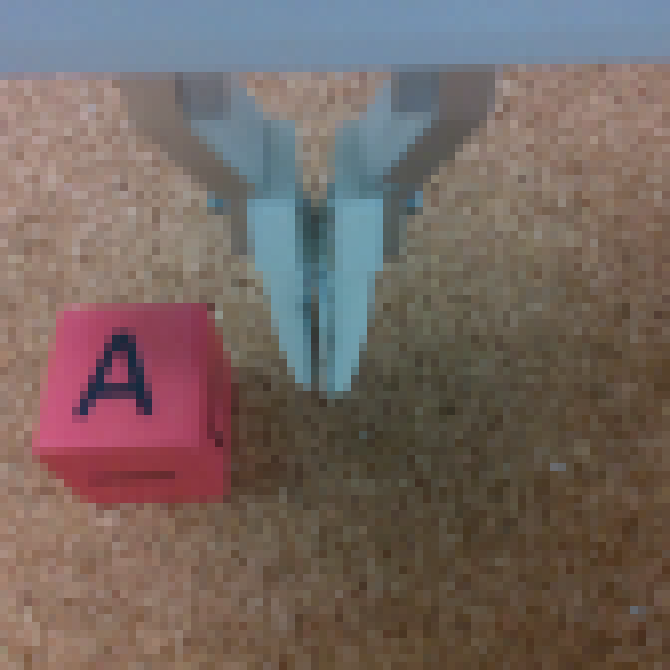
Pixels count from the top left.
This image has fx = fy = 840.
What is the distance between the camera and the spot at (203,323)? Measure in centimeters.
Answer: 18.3
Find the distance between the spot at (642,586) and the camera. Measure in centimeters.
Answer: 18.1
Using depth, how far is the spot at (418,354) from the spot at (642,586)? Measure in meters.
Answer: 0.073
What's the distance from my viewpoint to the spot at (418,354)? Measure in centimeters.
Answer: 21.3
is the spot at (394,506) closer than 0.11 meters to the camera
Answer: Nope.
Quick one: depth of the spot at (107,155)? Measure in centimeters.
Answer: 25.9
